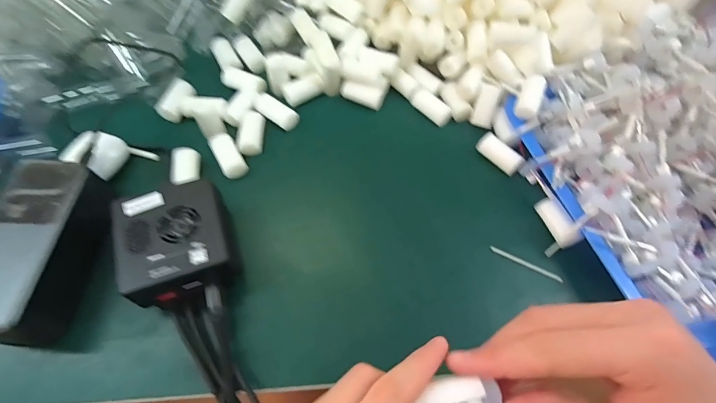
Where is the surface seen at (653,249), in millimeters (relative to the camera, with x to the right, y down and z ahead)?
(228, 37, 281)

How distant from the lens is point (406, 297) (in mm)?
378

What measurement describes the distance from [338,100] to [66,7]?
281mm

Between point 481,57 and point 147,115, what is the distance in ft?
1.137

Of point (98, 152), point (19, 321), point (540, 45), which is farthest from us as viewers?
point (540, 45)

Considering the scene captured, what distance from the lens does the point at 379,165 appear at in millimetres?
393

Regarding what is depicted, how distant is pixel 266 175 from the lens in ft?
1.218

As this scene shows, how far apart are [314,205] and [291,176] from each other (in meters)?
0.039

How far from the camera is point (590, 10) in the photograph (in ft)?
1.133

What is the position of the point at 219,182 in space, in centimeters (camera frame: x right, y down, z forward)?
(-13.2, -1.8, 34.7)

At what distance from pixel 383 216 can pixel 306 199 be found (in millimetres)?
84

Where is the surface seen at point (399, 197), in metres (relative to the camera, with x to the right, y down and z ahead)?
(0.045, -0.005, 0.392)

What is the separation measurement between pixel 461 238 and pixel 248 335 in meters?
0.225

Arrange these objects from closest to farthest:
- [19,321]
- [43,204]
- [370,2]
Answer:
[19,321] → [43,204] → [370,2]

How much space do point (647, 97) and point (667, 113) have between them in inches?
0.79

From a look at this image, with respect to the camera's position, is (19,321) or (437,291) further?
(437,291)

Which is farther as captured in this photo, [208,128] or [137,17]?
[137,17]

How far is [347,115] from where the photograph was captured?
39.3 cm

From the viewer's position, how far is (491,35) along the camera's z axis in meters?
0.370

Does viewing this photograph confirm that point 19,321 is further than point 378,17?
No

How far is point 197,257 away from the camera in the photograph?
255mm

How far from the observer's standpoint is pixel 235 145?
0.347m

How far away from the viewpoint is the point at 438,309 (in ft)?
1.214
